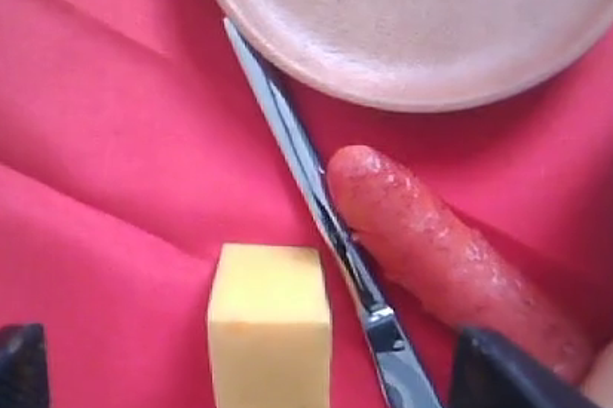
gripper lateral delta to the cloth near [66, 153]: 6.3 cm left
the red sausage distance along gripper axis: 9.5 cm
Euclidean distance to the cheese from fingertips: 7.9 cm
